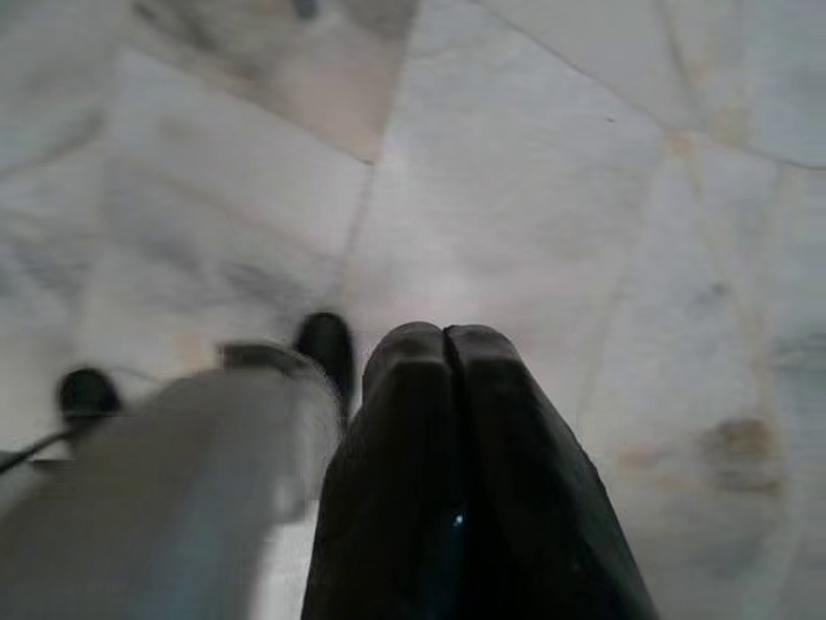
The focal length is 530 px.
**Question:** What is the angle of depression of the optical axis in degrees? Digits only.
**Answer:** 85

